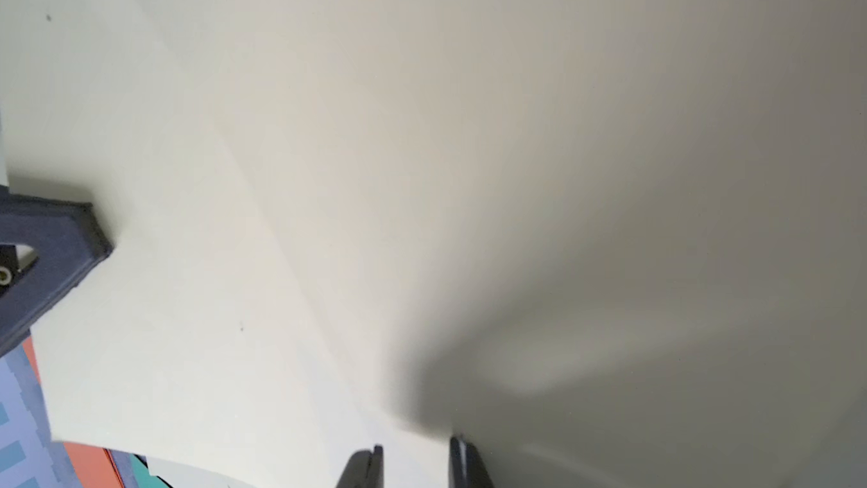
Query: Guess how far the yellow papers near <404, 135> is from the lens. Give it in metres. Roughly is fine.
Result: 0.08 metres or so.
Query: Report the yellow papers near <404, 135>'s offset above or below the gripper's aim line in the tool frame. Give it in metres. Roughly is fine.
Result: Target offset 0.07 metres up.
